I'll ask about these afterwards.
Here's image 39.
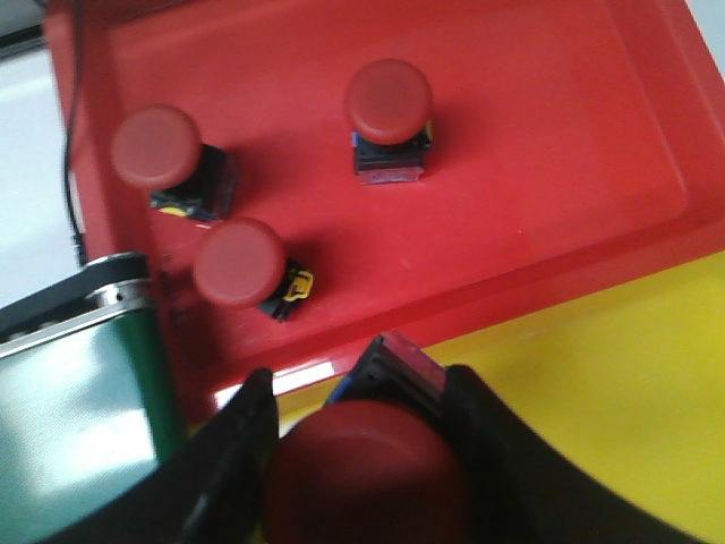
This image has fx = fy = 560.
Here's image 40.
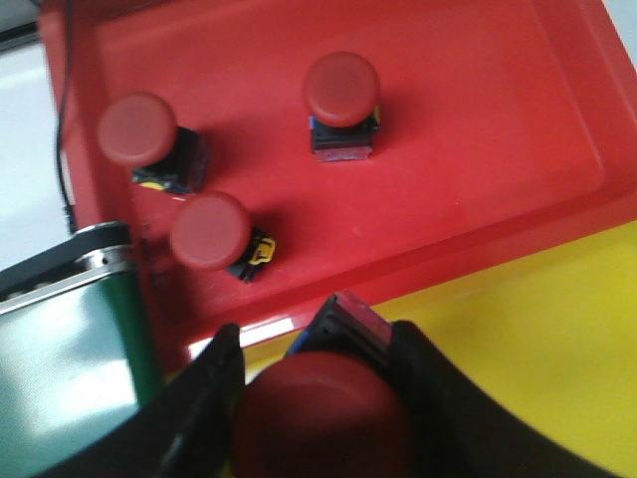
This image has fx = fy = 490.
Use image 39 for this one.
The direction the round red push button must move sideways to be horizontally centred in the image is right.
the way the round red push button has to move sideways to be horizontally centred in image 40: right.
